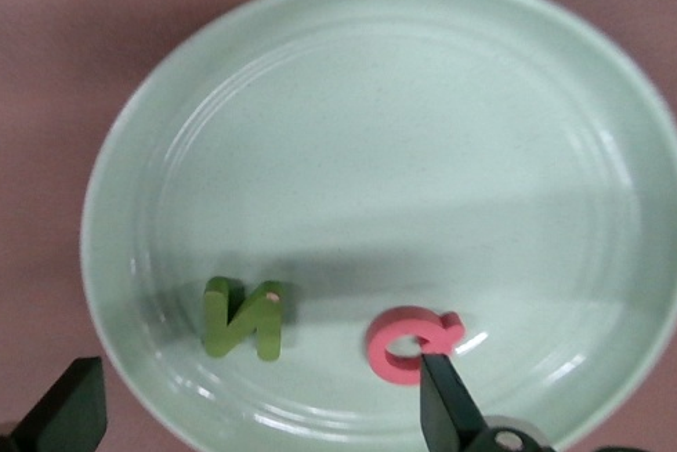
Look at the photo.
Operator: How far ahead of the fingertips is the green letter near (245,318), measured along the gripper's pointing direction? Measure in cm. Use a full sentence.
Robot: The forward distance from the fingertips along the tool axis to the green letter near (245,318) is 3.3 cm.
